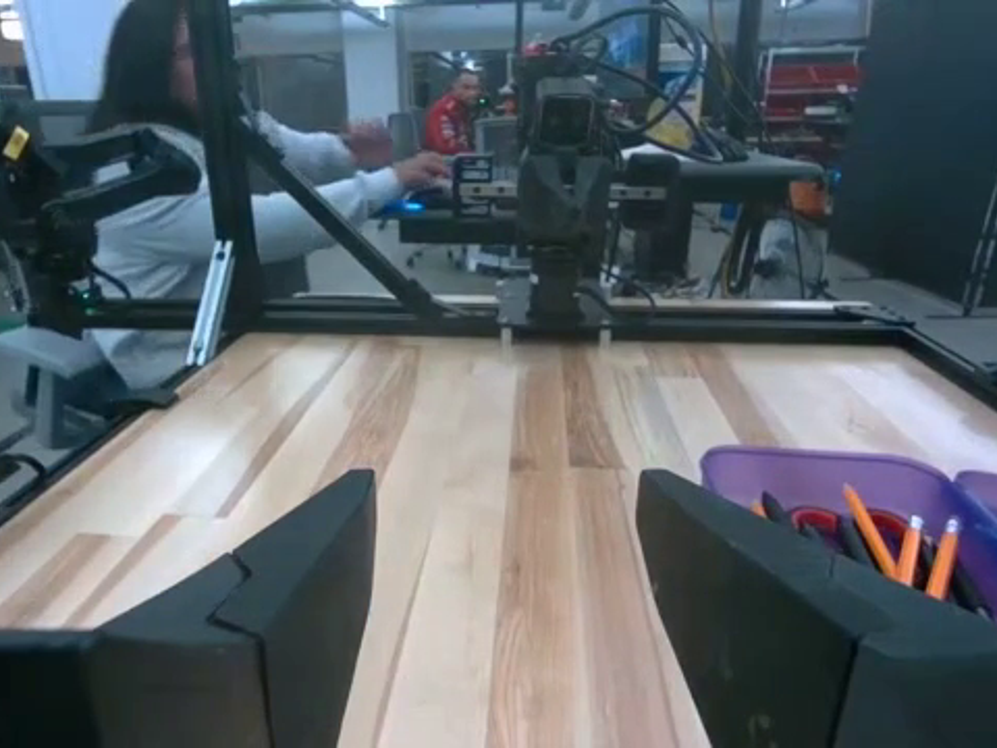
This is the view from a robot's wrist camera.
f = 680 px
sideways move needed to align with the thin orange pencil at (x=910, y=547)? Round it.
23cm to the right

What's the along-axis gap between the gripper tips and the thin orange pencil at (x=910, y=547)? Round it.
20cm

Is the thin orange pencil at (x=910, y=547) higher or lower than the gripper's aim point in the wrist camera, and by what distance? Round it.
15cm down

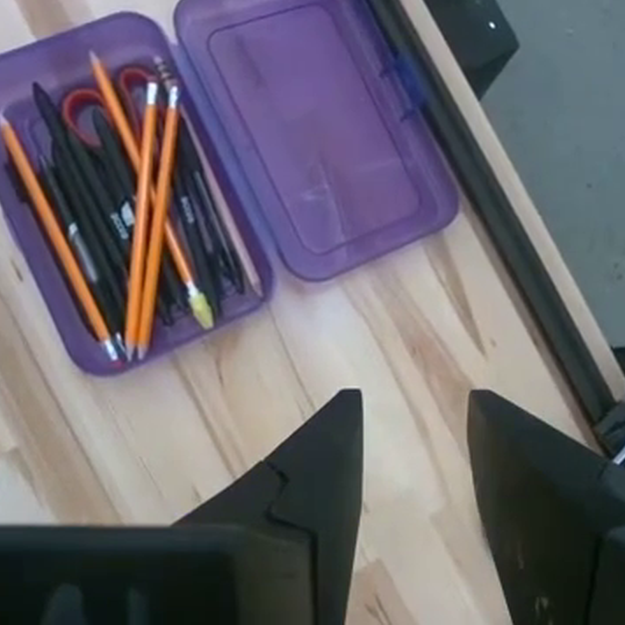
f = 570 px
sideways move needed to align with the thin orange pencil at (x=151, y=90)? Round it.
15cm to the left

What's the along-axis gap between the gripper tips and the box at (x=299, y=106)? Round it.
35cm

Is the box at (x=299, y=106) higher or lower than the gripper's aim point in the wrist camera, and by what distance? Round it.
5cm up

